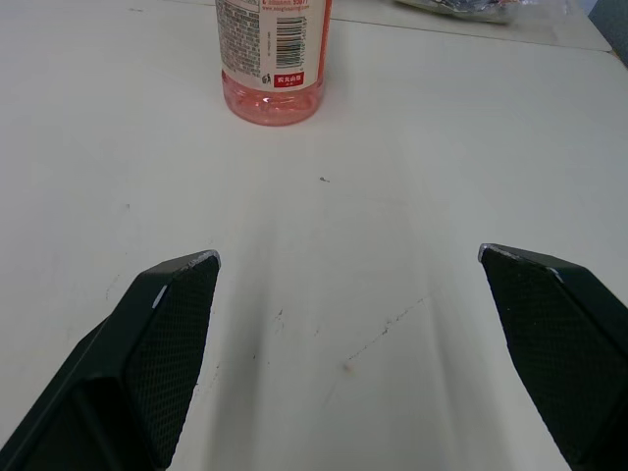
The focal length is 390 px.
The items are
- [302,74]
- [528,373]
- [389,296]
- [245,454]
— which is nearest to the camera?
[528,373]

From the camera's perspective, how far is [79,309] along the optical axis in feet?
0.493

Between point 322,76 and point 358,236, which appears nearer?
point 358,236

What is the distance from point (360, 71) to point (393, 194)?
0.375 ft

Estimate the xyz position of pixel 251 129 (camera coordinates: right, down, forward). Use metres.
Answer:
(-0.036, -0.059, 0.223)

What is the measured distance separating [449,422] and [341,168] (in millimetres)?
131

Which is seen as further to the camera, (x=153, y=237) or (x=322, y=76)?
(x=322, y=76)

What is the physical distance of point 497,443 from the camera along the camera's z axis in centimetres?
13.3

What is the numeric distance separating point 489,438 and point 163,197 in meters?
0.169

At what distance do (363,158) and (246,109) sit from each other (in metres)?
0.072

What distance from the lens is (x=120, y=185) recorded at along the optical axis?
188 millimetres

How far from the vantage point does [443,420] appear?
137mm

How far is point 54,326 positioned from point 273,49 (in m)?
0.157

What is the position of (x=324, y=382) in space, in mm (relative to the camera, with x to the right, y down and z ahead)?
(4, 55, 142)

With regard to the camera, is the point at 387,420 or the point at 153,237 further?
the point at 153,237

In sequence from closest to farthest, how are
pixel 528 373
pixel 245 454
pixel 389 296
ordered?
pixel 528 373
pixel 245 454
pixel 389 296

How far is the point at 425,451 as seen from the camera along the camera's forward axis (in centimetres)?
13.1

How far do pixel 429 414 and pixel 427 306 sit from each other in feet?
0.142

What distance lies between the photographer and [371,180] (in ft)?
0.679

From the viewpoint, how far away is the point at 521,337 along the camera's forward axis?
84 mm

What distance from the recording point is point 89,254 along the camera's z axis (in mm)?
165

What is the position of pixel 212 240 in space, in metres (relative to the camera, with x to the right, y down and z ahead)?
(-0.045, 0.004, 0.174)

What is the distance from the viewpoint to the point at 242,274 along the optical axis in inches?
6.48
